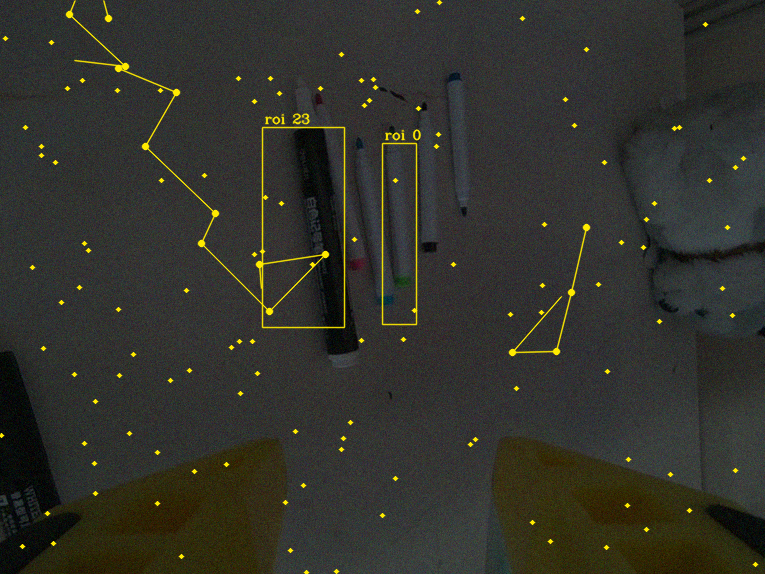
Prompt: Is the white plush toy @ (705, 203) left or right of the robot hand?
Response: Right, as far as I can tell.

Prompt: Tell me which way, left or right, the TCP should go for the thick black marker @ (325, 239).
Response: Left, as far as I can tell.

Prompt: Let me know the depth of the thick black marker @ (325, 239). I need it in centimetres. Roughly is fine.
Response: 22cm from the camera.

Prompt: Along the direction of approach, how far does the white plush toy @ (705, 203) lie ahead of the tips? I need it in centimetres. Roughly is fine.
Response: Close to 34cm.

